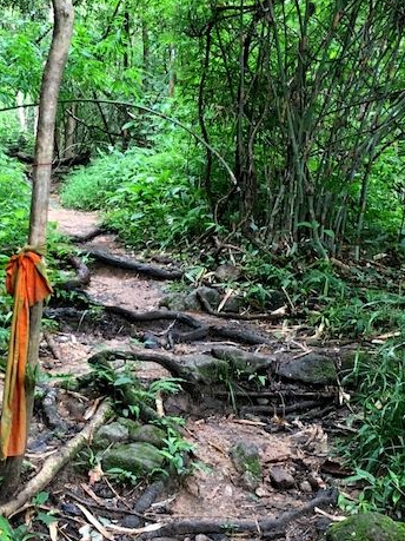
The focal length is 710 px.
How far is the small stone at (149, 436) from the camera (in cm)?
439.8
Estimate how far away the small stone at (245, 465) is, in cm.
441.4
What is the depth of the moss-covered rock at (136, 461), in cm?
412.5
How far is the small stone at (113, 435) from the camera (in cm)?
430.9
